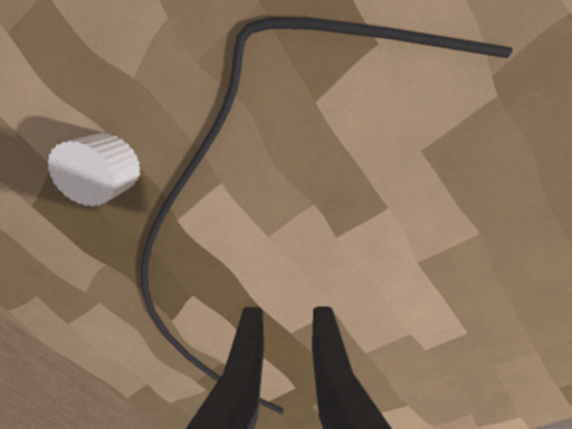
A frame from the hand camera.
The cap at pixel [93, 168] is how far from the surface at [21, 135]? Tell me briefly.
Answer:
61mm or so.
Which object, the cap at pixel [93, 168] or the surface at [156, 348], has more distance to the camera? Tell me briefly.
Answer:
The surface at [156, 348] is deeper.
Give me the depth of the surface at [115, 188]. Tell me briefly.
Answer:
Close to 146mm.
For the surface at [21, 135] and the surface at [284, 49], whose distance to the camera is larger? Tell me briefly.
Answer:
My answer is the surface at [21, 135].
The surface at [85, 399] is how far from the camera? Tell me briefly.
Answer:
Close to 1740mm.
